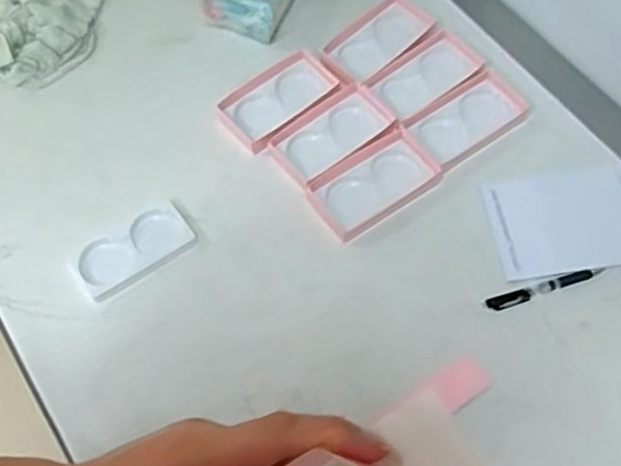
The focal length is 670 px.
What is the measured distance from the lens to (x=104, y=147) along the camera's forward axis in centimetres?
83.5

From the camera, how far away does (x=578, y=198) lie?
2.612ft

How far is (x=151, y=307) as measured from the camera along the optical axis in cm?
75.1

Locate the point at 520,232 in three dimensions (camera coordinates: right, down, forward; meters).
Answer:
(0.242, 0.000, 0.776)

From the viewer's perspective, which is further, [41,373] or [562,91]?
[562,91]

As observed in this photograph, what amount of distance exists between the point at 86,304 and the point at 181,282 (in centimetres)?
10.8

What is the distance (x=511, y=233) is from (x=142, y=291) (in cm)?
42.8

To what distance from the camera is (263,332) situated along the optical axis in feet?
2.461

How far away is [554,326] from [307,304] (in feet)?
0.885

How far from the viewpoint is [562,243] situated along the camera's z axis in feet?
2.517

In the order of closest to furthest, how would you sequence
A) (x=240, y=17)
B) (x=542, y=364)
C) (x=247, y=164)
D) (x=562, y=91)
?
(x=542, y=364) → (x=247, y=164) → (x=240, y=17) → (x=562, y=91)

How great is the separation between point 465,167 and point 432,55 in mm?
174

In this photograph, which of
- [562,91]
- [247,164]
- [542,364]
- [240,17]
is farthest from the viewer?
[562,91]

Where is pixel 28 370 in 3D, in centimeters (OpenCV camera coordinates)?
(-31.8, 15.5, 73.5)

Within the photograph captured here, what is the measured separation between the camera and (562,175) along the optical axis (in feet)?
2.662

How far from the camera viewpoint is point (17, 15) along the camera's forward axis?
0.913m

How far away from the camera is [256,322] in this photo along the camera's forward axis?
2.464 feet

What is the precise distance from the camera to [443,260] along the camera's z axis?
2.511ft

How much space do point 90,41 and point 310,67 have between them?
30.5 centimetres

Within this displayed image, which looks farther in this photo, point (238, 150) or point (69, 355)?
point (238, 150)

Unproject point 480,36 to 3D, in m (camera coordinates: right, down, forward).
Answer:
(0.225, -0.258, 0.911)

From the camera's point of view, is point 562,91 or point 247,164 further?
point 562,91

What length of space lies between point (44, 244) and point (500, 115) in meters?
0.576
